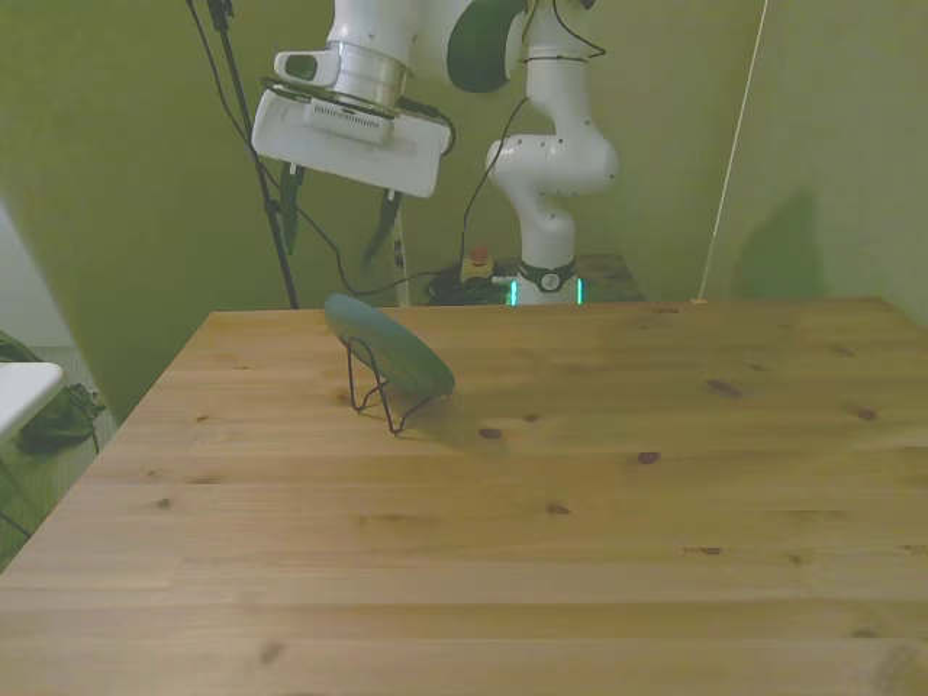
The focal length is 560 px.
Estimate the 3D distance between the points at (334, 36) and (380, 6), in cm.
5.6
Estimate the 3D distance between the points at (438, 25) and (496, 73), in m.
0.078
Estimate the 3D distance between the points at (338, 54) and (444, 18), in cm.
12.6
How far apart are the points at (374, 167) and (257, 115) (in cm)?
12.8
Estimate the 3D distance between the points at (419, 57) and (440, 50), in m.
0.028
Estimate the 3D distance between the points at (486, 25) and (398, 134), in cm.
14.2
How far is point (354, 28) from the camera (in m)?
0.546
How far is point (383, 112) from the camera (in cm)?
59.2
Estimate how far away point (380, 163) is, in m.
0.607
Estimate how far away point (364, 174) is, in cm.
61.0
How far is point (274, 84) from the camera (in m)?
0.568
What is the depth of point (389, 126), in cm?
59.6
